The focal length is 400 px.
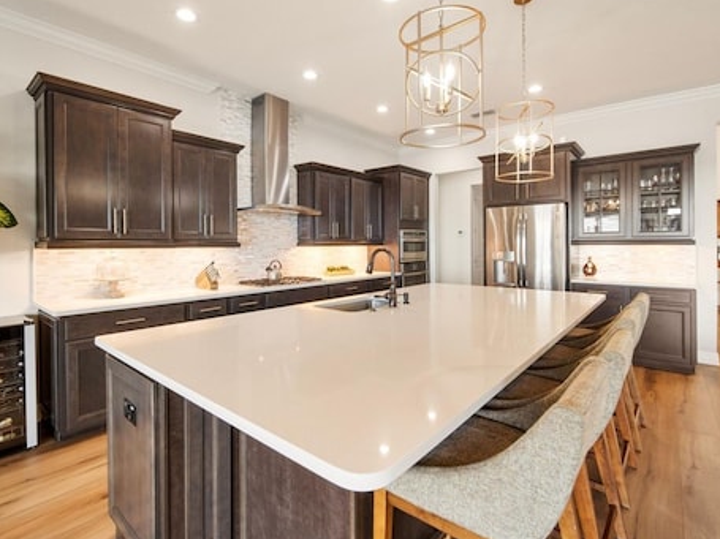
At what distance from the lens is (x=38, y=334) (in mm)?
2863

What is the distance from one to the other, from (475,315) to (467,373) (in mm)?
1068

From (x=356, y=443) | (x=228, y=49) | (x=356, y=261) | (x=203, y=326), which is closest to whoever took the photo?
(x=356, y=443)

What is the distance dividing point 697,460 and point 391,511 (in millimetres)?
2336

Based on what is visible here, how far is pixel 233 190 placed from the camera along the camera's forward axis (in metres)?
3.99

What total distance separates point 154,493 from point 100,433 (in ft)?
6.30

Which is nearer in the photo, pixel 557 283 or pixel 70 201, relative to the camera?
pixel 70 201

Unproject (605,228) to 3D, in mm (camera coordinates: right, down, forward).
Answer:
(2865, -478, 4773)

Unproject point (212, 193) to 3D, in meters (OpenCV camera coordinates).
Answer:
(-1.41, -0.72, 3.82)

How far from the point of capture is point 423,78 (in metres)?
1.83

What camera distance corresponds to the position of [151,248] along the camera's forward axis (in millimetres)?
3578

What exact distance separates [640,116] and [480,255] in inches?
106

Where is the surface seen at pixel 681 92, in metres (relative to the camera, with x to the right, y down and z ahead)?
(3.49, -1.93, 4.47)

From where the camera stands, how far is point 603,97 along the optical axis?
15.0 feet

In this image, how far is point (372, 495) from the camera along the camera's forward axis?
116 cm

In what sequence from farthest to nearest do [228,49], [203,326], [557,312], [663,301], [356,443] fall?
[663,301]
[228,49]
[557,312]
[203,326]
[356,443]

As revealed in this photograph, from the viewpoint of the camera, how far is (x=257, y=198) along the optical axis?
4473mm

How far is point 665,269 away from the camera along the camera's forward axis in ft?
15.3

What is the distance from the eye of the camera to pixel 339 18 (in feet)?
9.72

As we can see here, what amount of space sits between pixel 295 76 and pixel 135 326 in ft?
8.97

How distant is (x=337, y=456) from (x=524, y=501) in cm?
46

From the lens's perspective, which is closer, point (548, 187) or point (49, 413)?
point (49, 413)
